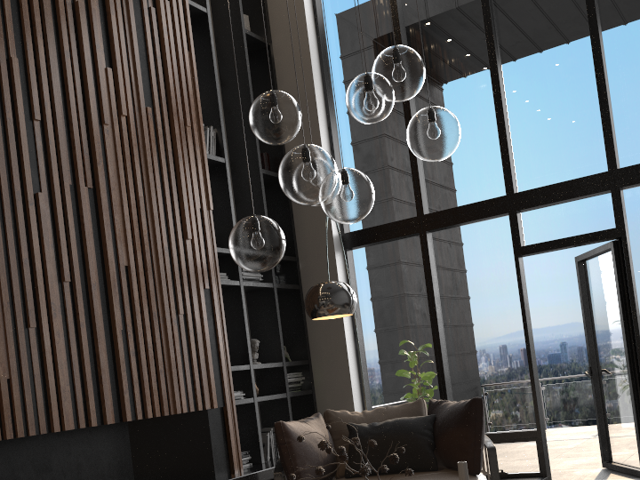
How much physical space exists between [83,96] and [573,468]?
5.33 m

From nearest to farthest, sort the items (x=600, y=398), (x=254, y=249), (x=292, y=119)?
(x=254, y=249) → (x=292, y=119) → (x=600, y=398)

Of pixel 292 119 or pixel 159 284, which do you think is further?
pixel 159 284

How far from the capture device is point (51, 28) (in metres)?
5.43

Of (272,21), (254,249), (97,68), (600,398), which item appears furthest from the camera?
(272,21)

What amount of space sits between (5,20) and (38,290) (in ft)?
5.60

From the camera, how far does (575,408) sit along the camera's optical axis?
35.7 feet

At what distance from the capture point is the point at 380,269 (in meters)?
7.57

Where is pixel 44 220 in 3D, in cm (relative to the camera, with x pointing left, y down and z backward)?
(174, -11, -501)

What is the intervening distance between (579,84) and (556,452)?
4036 mm

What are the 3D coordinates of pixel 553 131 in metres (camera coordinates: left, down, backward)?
(-1.99, -0.91, -6.82)

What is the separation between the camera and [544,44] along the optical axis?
6.94m

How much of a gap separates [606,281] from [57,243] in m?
4.47

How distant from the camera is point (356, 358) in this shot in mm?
7505

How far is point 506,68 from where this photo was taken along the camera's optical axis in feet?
23.3

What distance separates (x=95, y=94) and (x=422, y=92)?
314 centimetres

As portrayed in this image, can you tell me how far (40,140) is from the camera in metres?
5.15

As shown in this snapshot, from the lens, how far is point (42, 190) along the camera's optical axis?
200 inches

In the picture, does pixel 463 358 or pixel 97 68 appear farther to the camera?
pixel 463 358

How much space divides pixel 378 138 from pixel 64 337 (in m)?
3.87

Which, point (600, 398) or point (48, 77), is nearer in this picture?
point (48, 77)

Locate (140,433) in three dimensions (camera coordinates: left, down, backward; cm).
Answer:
(138, 147, -582)

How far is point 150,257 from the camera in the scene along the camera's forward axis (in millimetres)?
5784
